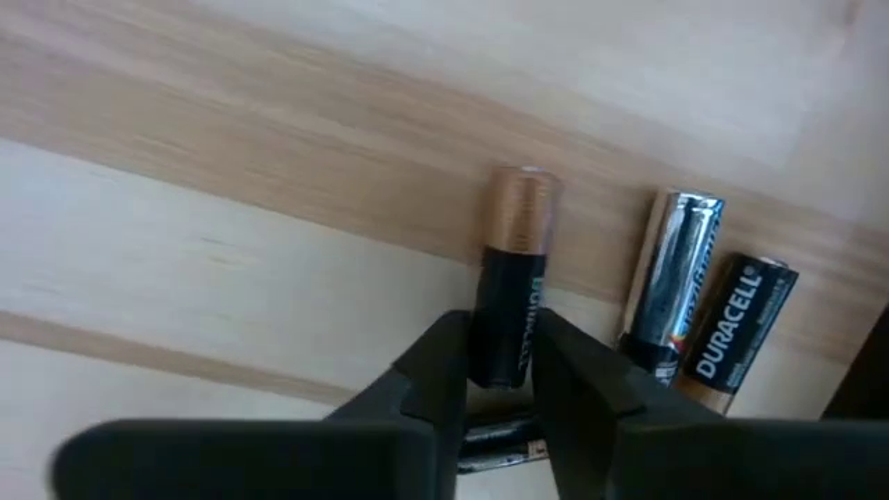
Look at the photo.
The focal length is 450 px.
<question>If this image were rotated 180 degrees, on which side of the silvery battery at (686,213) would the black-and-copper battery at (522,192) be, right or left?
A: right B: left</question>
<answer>A: right</answer>
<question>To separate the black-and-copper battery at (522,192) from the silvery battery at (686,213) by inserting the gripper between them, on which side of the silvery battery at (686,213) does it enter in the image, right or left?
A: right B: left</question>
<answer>B: left</answer>
